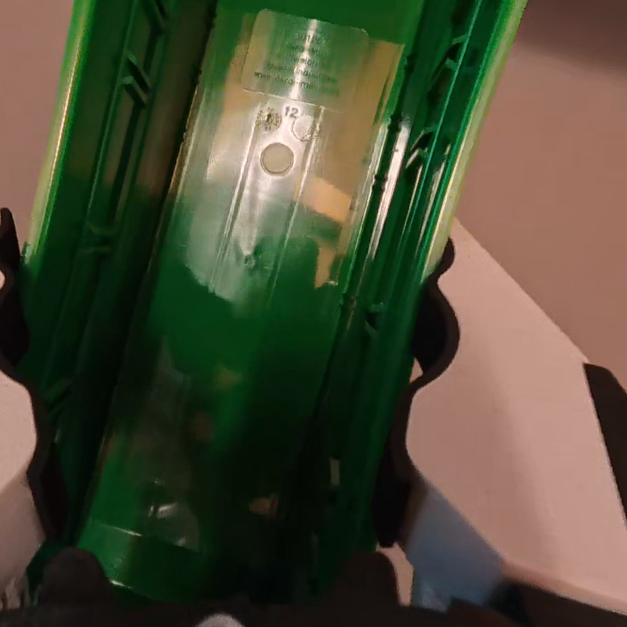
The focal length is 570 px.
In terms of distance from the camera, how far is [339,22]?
0.654 ft

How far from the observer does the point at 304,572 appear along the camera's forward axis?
6.67 inches

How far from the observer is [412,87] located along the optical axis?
0.644 ft

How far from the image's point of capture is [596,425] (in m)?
0.09

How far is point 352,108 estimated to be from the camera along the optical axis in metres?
0.20

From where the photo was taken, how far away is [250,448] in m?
0.21

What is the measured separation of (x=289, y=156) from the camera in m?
0.20

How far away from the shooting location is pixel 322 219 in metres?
0.20

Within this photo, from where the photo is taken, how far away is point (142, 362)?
0.20 m
